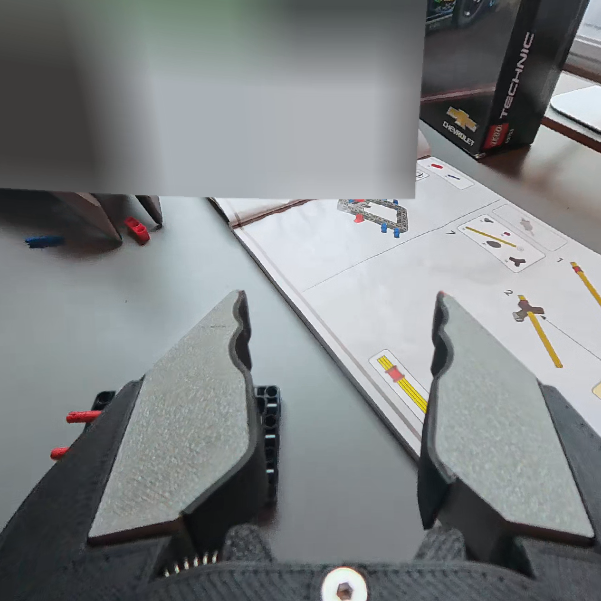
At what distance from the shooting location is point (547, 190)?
0.30m

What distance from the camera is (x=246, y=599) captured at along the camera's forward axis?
0.05 meters

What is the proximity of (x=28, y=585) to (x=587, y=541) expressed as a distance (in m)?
0.08

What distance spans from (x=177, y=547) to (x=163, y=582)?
11 millimetres

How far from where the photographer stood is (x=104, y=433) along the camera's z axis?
0.262 ft

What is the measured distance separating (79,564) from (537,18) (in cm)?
37.6

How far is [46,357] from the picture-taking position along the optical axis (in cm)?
22.6

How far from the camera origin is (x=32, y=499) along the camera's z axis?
0.222 ft

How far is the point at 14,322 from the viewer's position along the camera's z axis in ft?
0.81

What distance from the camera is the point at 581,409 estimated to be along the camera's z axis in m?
0.17

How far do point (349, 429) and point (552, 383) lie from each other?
0.11m

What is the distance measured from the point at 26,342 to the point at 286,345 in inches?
5.80

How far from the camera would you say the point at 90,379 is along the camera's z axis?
0.21 meters

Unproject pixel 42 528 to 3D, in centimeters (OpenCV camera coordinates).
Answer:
(-4.0, 3.7, 6.3)

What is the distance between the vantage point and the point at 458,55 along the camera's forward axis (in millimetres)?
331

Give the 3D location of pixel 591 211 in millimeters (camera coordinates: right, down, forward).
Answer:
(229, -68, 280)

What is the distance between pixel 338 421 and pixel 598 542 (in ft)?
0.45

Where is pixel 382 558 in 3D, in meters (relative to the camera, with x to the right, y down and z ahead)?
(0.034, 0.103, 0.141)
